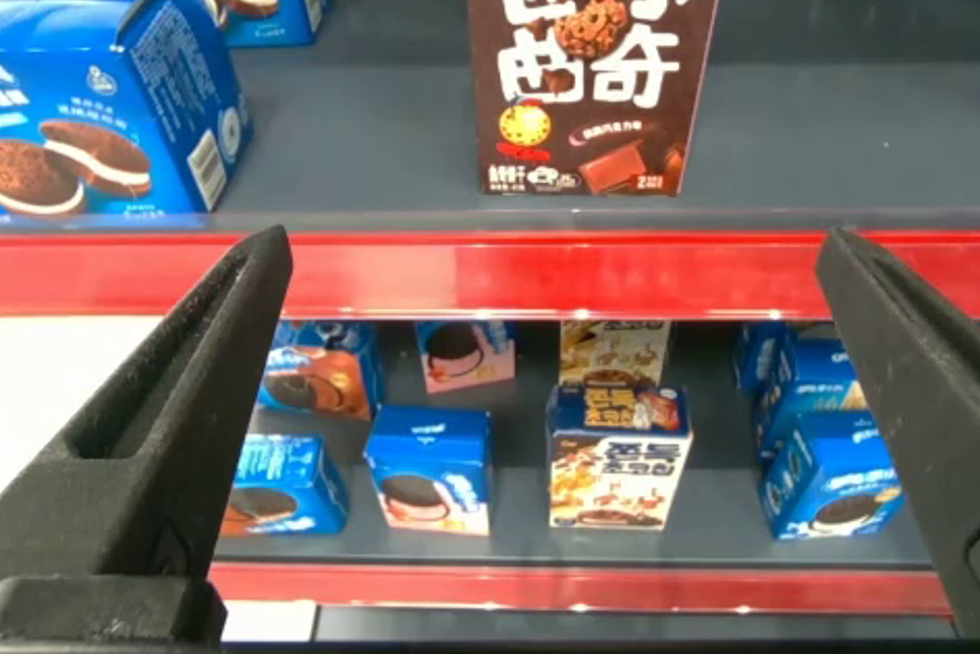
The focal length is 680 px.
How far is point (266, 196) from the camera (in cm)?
31.0
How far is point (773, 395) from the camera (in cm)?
60.7
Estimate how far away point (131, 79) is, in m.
0.245
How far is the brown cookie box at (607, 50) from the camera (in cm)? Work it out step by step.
Physical size ≈ 8.9 cm
Endpoints: (472, 50), (706, 50)
Size in pixels = 706 − 472 = 234 px
Distance from the camera = focal length × physical size / size in pixels = 680 × 8.9 / 234 = 25.9 cm
